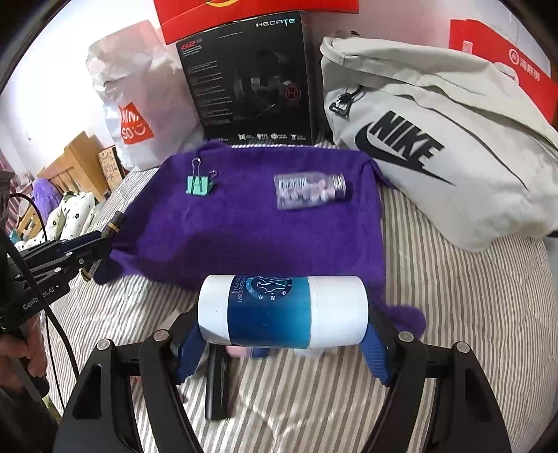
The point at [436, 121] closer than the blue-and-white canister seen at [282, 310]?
no
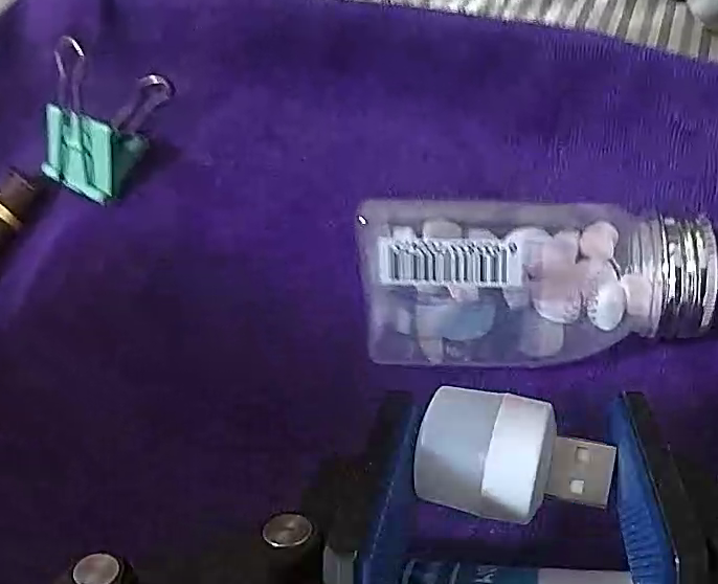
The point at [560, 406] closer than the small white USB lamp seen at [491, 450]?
no
